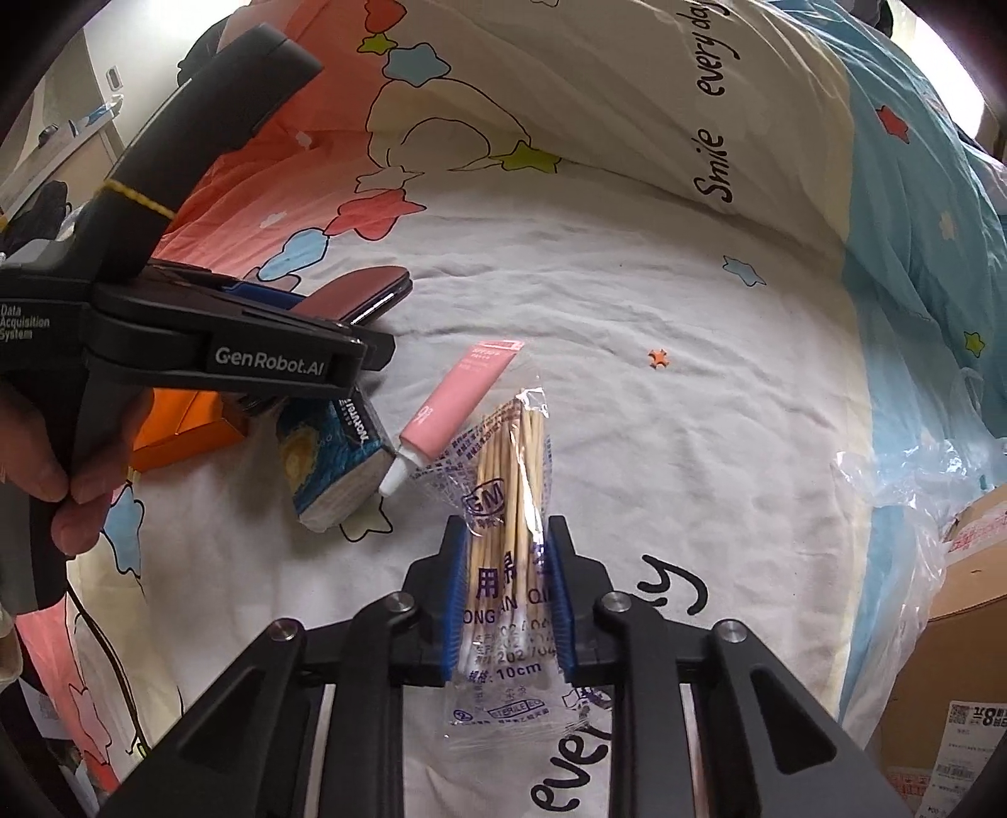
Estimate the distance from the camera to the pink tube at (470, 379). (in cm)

Somewhere near 13.7 cm.

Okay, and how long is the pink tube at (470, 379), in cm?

It's about 7.6 cm long.

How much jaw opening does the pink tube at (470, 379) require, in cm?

Probably around 1.6 cm.

